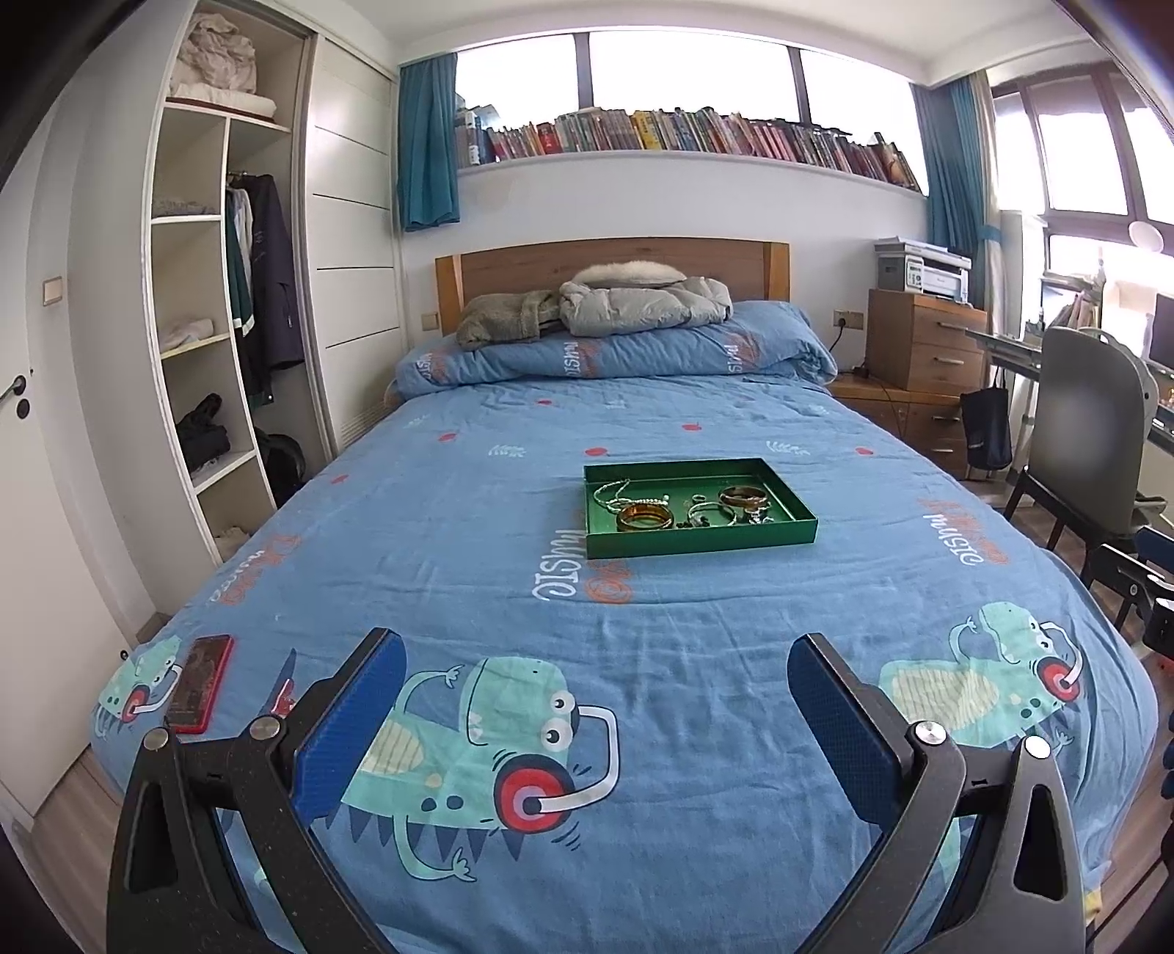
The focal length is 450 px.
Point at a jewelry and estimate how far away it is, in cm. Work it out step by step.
Location: (642, 514)
Edges: (617, 517), (672, 514)
Size in pixels = sqrt((672 - 617)^2 + (517 - 514)^2) = 55 px
True size ≈ 7.6 cm
Depth = focal length * true size / size in pixels = 450 * 7.6 / 55 = 62.2 cm
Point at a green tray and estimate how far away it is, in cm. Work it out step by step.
Location: (679, 478)
Edges: (585, 512), (799, 499)
Size in pixels = sqrt((799 - 585)^2 + (512 - 499)^2) = 214 px
True size ≈ 31.2 cm
Depth = focal length * true size / size in pixels = 450 * 31.2 / 214 = 65.6 cm
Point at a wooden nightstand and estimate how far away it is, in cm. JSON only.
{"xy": [927, 419], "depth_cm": 157.8}
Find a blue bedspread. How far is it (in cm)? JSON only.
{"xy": [442, 531], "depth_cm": 62.7}
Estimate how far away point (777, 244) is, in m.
1.618
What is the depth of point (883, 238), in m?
1.589
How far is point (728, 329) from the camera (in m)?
1.444
